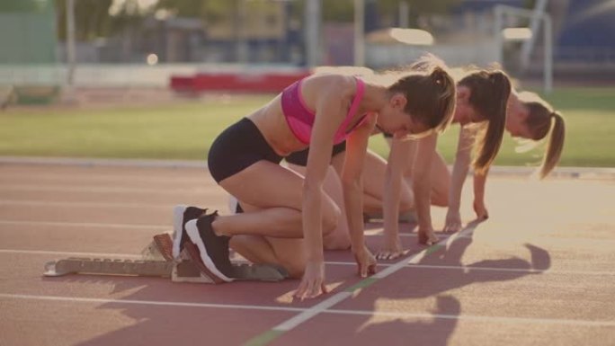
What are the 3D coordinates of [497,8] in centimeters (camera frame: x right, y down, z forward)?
(597, -517, 4312)

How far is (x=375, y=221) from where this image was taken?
11.2 meters

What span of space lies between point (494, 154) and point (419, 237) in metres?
0.88

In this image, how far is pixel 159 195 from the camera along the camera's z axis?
13922mm

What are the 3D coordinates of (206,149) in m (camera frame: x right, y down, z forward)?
(-1.55, -0.36, 21.03)

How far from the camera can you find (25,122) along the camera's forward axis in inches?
1196

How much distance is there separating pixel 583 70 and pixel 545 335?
5743 centimetres

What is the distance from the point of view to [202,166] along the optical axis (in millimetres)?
17156

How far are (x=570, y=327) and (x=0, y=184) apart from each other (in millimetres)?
9891

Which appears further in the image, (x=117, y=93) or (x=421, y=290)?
(x=117, y=93)

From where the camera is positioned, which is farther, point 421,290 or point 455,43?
point 455,43

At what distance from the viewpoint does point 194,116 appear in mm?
33062

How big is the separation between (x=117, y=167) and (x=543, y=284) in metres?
10.2

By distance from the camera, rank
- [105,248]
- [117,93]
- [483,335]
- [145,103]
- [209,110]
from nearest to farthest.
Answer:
[483,335], [105,248], [209,110], [145,103], [117,93]

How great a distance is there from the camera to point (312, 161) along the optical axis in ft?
23.9

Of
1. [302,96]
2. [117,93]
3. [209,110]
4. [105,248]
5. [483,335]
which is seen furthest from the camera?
[117,93]

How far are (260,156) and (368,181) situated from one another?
279cm

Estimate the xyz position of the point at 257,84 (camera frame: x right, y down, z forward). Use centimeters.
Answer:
(-185, -327, 5088)

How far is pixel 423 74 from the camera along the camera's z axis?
24.5ft

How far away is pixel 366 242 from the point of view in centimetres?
989

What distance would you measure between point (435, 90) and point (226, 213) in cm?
485

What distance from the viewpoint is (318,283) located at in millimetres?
7340

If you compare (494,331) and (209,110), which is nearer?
(494,331)
